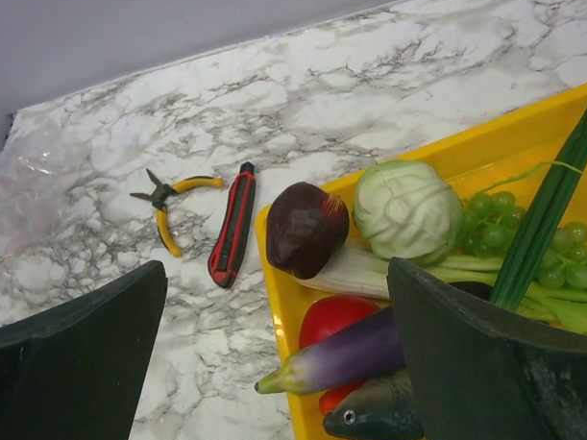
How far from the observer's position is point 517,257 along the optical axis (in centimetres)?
28.7

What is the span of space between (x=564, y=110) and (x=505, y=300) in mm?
185

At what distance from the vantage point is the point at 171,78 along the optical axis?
2.052 ft

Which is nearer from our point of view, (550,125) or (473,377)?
(473,377)

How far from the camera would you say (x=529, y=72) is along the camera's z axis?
0.407 m

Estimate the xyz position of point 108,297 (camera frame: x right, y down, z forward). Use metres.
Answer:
(-0.051, 0.021, 0.103)

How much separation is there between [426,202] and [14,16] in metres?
0.675

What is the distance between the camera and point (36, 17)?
57.2cm

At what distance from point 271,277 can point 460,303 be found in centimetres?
27.9

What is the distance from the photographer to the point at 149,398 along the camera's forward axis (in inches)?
17.17

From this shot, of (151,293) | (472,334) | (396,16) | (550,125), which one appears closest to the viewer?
(472,334)

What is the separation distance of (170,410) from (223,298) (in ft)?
0.448

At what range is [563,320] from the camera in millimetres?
294

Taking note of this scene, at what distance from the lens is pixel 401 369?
291 mm

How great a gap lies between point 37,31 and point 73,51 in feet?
0.178

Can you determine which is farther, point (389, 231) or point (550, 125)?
point (550, 125)

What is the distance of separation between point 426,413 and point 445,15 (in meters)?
0.505

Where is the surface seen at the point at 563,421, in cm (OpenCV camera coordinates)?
(4.1, 3.1, 5.7)

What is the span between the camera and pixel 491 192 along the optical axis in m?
0.373

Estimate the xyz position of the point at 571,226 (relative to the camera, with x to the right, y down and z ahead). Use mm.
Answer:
(225, 5, 303)

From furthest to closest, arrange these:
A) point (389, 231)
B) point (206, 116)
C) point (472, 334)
1. point (206, 116)
2. point (389, 231)
3. point (472, 334)

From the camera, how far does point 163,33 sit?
1.941ft

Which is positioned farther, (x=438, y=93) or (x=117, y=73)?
(x=117, y=73)
